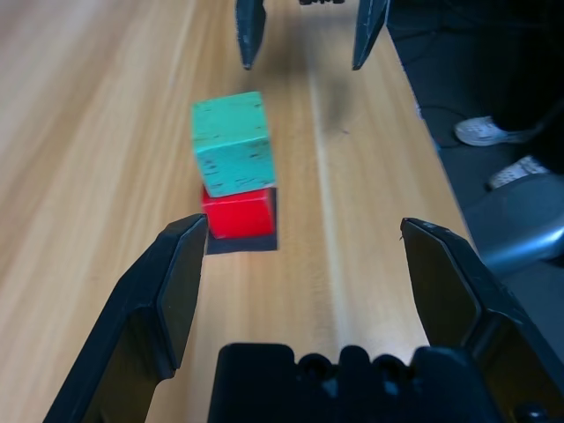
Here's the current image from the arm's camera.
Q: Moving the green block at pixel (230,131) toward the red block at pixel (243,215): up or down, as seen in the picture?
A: Down.
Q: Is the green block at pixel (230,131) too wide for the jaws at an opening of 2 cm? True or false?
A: True.
